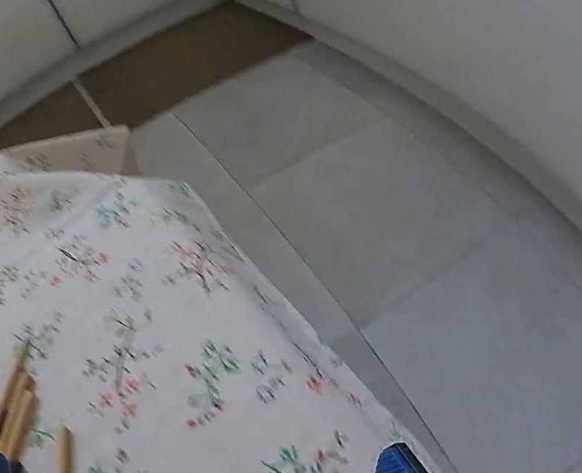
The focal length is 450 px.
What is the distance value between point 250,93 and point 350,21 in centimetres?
25.3

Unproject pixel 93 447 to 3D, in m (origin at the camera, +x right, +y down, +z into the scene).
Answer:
(-0.119, 0.129, 0.238)

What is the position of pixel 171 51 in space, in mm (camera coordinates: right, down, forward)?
(-276, -484, 1066)

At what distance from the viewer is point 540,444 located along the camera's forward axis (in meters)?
0.43

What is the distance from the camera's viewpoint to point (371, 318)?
1.836 ft

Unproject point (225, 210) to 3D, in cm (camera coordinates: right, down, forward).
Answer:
(-10.1, -4.1, 70.5)

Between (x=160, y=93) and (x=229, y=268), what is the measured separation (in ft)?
2.49

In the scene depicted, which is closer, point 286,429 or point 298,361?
point 286,429

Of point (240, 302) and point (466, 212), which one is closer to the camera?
point (240, 302)

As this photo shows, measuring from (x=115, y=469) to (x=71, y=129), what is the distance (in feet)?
2.96

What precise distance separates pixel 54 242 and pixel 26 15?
2.891ft

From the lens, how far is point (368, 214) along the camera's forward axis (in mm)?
659

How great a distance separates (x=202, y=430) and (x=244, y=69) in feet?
2.84

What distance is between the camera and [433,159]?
0.71m

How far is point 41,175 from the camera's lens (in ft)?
1.31

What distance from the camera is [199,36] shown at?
1090 millimetres

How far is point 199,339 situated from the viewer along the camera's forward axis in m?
0.28

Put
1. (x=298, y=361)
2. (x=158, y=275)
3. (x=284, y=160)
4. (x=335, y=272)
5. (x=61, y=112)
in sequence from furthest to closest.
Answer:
1. (x=61, y=112)
2. (x=284, y=160)
3. (x=335, y=272)
4. (x=158, y=275)
5. (x=298, y=361)

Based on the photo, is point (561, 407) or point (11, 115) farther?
point (11, 115)

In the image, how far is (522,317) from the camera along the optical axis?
53.0cm

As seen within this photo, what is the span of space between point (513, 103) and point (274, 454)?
553 millimetres

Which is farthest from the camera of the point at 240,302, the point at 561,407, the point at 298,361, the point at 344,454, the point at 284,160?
the point at 284,160

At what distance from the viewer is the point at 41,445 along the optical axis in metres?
0.24
